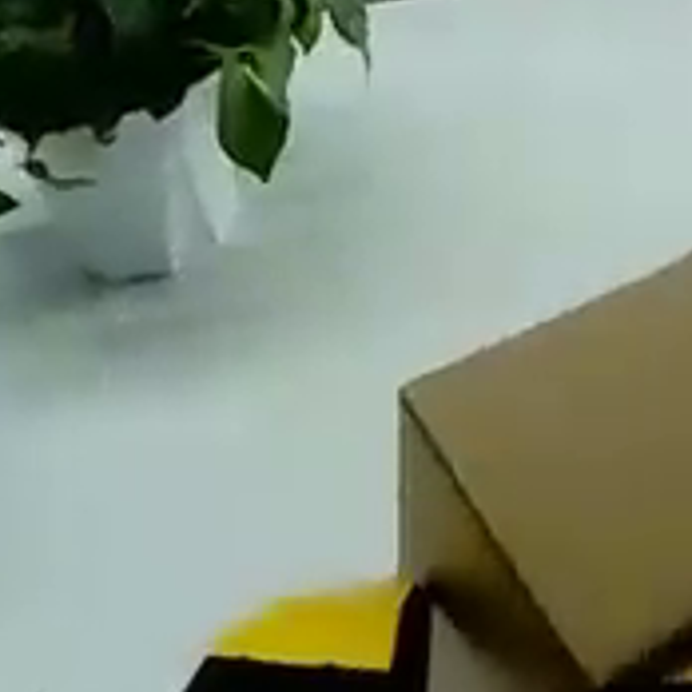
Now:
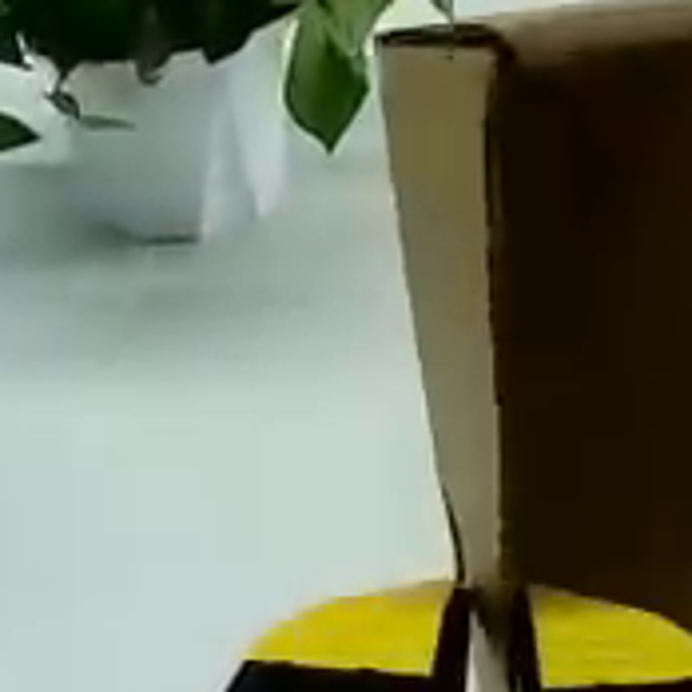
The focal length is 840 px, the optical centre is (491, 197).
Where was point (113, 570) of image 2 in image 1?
[121, 557]
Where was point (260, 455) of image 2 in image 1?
[236, 447]
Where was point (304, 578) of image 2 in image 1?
[280, 542]
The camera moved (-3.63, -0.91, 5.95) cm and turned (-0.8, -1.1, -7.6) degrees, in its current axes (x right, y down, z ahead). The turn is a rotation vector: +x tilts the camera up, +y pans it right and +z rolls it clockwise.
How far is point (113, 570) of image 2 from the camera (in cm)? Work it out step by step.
Same point in image 1: (121, 557)
Lens distortion: too large to triangulate
Estimated depth ≈ 29.0 cm
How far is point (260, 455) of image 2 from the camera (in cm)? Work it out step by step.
Same point in image 1: (236, 447)
Lens distortion: too large to triangulate
Estimated depth ≈ 35.1 cm
